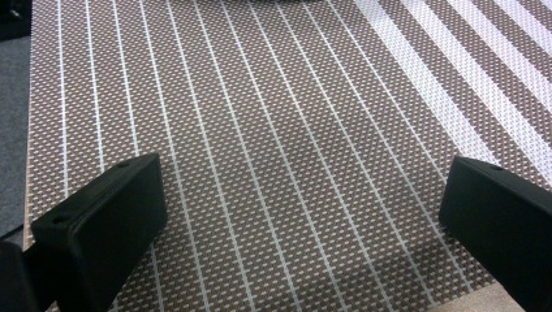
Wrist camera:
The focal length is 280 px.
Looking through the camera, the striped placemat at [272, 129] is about 11 centimetres away.
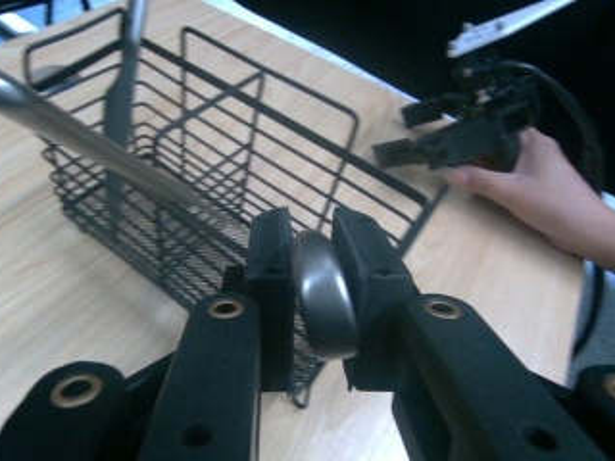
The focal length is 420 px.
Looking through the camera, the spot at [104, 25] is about 47 centimetres away.
